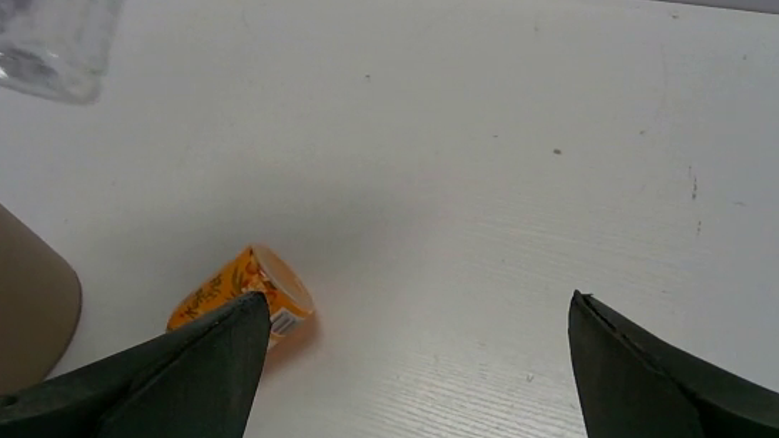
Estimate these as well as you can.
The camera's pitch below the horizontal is 53°.
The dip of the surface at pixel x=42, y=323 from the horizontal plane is 89°.
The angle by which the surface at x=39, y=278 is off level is 88°.
